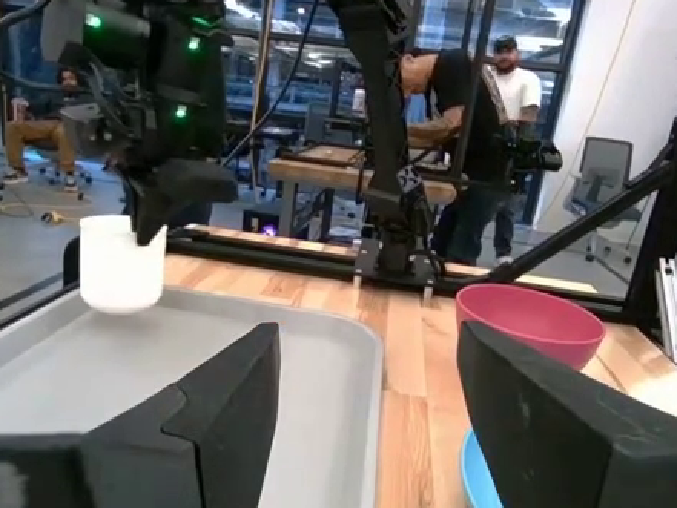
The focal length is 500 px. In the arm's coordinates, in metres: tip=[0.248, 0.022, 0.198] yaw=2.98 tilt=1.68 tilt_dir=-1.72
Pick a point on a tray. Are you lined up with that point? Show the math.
Tray: pixel (68, 367)
Spot straight below the gripper: below the image
Error right in the image ≈ -0.227 m
Error up in the image ≈ 0.313 m
Image right, in the arm's axes = (cos(yaw), sin(yaw)) = (cos(2.98), sin(2.98)) = (-0.987, 0.161)
Image up, in the arm's axes = (-sin(yaw), cos(yaw)) = (-0.161, -0.987)
Move = error right * image right + error up * image up = -0.227 * (-0.987, 0.161) + 0.313 * (-0.161, -0.987) = (0.174, -0.345) m
New position = tip + move = (0.248, 0.022) + (0.174, -0.345) = (0.422, -0.323) m
Length of the move = sqrt(0.174^2 + (-0.345)^2) = 0.386 m
Lined up (within 0.02 m)? 0.386 >= 0.02, so no
